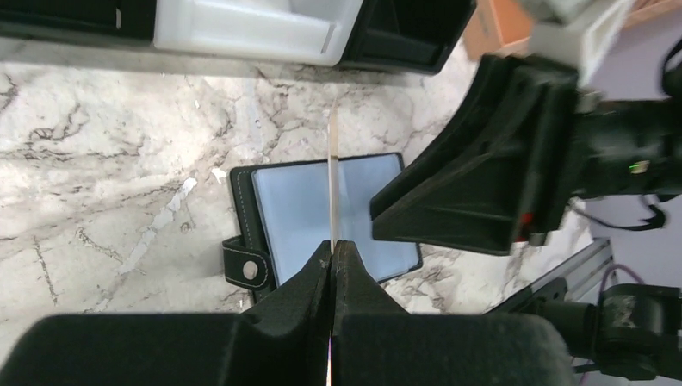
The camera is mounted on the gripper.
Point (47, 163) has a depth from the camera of 180 millimeters.
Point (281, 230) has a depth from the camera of 242 millimeters.
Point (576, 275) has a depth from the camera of 557 millimeters.
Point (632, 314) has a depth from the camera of 353 millimeters.
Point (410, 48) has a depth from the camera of 303 millimeters.
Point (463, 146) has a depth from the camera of 226 millimeters.
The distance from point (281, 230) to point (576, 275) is 522 millimeters.
